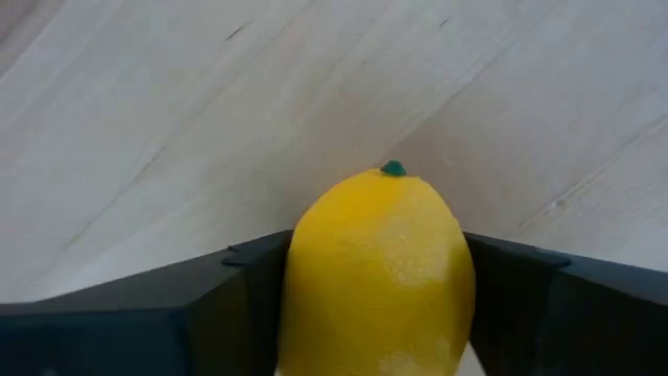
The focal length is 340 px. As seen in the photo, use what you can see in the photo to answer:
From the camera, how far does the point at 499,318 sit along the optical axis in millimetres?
75

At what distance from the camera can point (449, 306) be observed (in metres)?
0.076

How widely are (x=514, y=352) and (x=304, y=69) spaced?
0.084 meters

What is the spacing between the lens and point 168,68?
0.298 feet

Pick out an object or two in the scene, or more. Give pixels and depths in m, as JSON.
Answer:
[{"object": "yellow lemon", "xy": [376, 272], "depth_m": 0.073}]

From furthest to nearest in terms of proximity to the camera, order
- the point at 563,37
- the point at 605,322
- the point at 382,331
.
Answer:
the point at 563,37
the point at 382,331
the point at 605,322

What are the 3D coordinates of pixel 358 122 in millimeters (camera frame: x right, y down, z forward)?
(6, -19, 96)

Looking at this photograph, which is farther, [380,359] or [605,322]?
[380,359]

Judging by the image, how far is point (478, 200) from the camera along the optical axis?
4.08 inches

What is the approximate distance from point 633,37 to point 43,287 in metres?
0.190

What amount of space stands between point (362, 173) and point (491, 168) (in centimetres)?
4.1

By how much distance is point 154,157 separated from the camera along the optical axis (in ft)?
0.317

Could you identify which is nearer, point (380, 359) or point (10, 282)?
point (380, 359)

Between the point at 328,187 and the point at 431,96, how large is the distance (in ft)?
0.129

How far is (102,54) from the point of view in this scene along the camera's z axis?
89 mm

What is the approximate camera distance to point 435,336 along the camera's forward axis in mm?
75

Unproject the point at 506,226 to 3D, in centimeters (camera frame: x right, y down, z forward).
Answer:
(5.3, 1.1, 10.6)

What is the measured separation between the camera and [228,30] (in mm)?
89
